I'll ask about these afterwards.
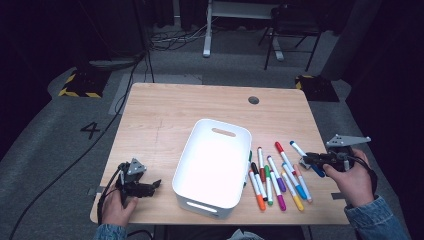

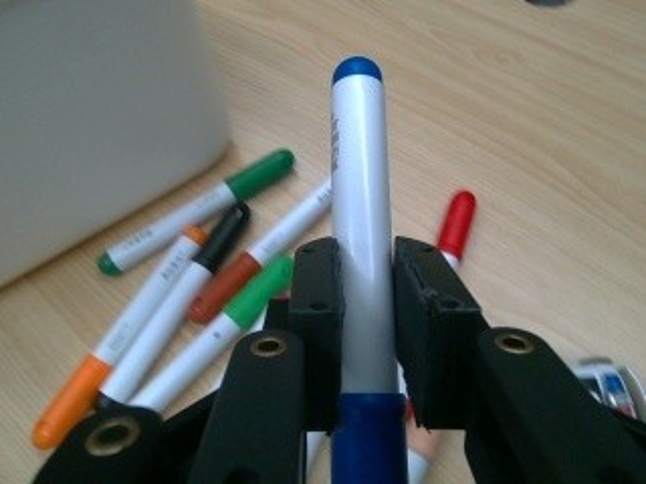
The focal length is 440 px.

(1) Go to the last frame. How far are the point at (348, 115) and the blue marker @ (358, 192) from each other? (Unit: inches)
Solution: 0.8 in.
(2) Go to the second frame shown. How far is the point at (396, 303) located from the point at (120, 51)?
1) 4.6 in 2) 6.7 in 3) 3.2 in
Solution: 2) 6.7 in
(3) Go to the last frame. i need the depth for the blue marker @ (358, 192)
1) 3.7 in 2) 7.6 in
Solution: 1) 3.7 in
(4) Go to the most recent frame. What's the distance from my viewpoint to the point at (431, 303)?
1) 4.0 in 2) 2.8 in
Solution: 2) 2.8 in
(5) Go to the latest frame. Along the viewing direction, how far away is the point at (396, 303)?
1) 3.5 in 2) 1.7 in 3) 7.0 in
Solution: 1) 3.5 in
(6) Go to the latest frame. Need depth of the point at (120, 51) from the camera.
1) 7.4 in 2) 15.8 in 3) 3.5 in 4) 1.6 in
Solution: 1) 7.4 in
